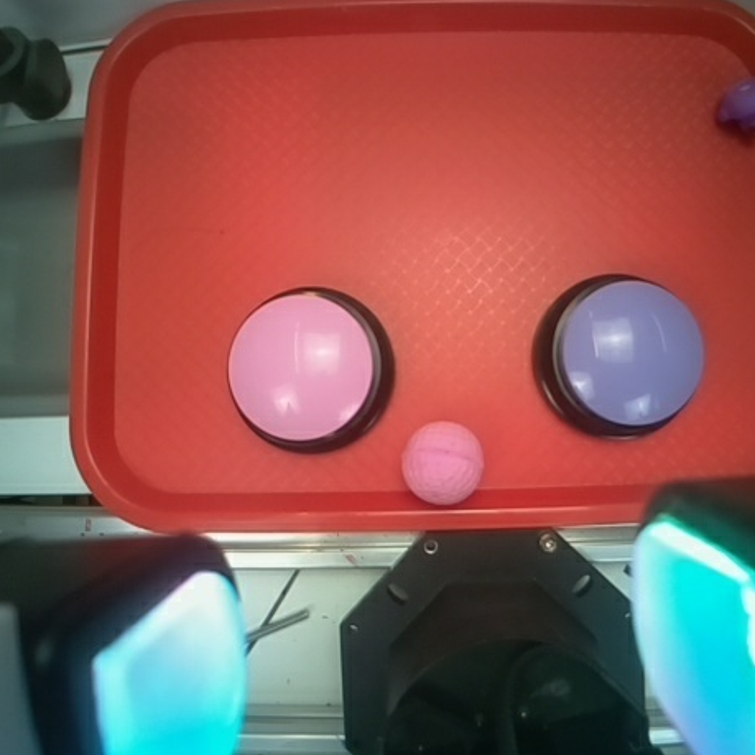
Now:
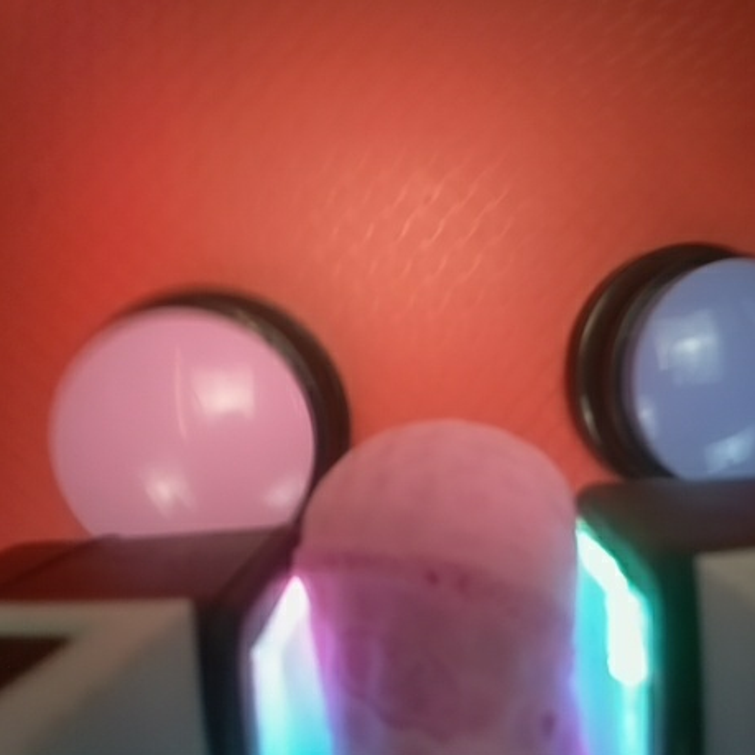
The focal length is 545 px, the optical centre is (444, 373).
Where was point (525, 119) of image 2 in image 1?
[513, 198]
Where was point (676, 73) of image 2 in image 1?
[615, 169]
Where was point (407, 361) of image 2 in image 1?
[431, 341]
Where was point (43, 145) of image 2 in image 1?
[230, 205]
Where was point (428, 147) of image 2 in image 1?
[452, 214]
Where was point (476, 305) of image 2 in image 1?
[476, 309]
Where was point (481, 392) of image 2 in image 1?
[476, 363]
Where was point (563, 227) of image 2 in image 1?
[534, 264]
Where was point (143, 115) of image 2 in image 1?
[289, 191]
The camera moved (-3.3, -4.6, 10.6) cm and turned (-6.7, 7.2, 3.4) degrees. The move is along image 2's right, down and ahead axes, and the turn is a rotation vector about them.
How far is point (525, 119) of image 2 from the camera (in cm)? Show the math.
Same point in image 1: (513, 198)
Lens distortion: small
With the camera's turn undone = (513, 198) rotated by (6.7, -7.2, -3.4) degrees = (433, 124)
Shift in x = 433 - 525 = -92 px
Pixels from centre = 433 - 444 = -11 px
Depth = (focal length * move right - pixels from centre * move ahead) / shift = (545 * (-3.3) - (-11) * 10.6) / (-92) = (-1798.5 - (-116.6)) / (-92) = -1681.9 / (-92) = 18.3 cm
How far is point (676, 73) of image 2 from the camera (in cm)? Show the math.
Same point in image 1: (615, 169)
Lens distortion: too large to triangulate
Estimated depth ~ 18.9 cm
